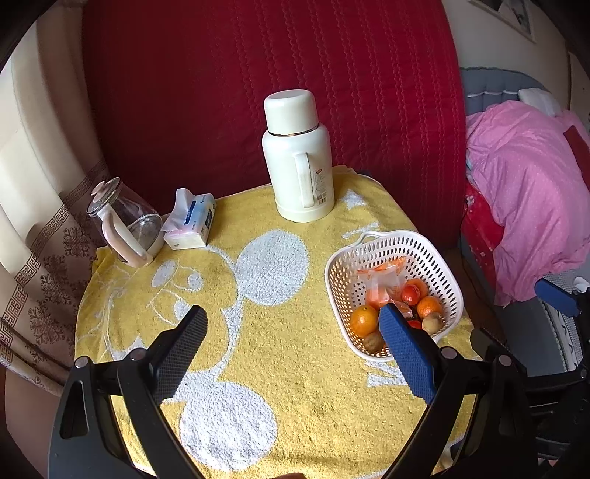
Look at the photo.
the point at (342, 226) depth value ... 0.430 m.
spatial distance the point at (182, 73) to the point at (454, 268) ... 1.636 m.
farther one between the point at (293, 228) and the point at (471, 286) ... The point at (471, 286).
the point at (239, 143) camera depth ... 0.824 m.
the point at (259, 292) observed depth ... 0.367 m.
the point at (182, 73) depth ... 0.626 m.
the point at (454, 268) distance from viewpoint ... 1.047 m.
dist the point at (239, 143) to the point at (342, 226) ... 0.617 m.
